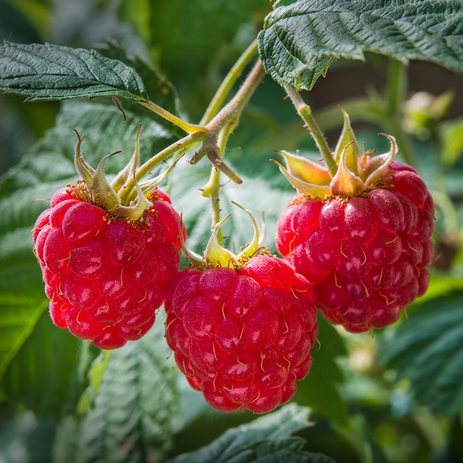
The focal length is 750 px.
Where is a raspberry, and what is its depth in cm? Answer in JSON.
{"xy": [360, 237], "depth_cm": 9.2}
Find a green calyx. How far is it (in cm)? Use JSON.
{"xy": [346, 171], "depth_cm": 9.3}
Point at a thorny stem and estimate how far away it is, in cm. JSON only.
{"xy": [209, 130], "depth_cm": 9.8}
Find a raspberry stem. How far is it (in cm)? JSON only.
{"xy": [312, 128], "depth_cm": 9.7}
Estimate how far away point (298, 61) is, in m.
0.09
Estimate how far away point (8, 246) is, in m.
0.13
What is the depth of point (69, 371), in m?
0.13
